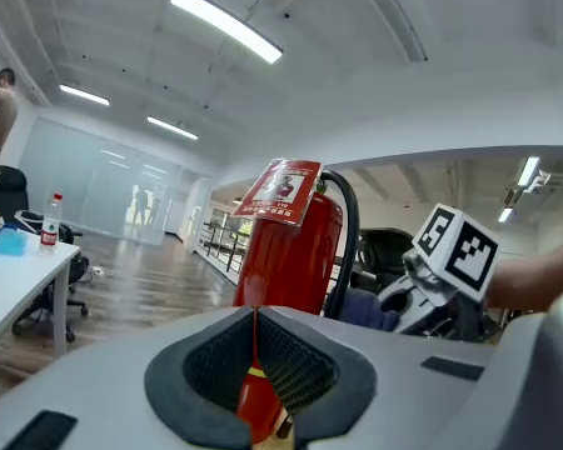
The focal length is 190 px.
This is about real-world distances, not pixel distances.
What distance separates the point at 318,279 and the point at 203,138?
5.87m

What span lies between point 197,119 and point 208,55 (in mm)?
2099

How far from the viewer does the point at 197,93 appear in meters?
3.46

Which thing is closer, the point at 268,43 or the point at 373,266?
the point at 373,266

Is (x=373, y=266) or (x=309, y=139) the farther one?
(x=309, y=139)

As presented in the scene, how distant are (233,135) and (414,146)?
14.890 feet

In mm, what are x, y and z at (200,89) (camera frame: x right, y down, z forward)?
(-1700, -3004, 3327)

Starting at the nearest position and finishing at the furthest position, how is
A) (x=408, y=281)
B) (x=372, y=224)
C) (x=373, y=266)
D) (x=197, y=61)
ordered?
(x=408, y=281) < (x=373, y=266) < (x=197, y=61) < (x=372, y=224)

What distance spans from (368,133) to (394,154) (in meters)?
0.49

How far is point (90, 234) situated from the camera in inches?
118.84

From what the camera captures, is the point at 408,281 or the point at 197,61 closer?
the point at 408,281

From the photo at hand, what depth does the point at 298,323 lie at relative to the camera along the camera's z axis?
91 millimetres

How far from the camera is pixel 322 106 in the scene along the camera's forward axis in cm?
279.1

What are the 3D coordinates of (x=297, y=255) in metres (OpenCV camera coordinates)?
(0.019, 0.037, 0.231)

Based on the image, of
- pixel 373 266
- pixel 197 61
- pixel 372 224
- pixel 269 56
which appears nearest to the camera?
pixel 373 266

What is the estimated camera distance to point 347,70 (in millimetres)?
2378

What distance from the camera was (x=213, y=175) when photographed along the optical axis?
18.034 feet

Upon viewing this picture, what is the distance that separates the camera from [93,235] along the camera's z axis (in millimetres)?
3060

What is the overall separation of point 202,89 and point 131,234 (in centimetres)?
400.0

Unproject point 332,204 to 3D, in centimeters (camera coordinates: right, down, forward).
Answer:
(6.9, -2.7, 25.3)

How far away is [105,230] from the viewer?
11.531 ft

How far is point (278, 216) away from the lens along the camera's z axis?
0.23 meters

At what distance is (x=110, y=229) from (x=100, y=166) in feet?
5.36
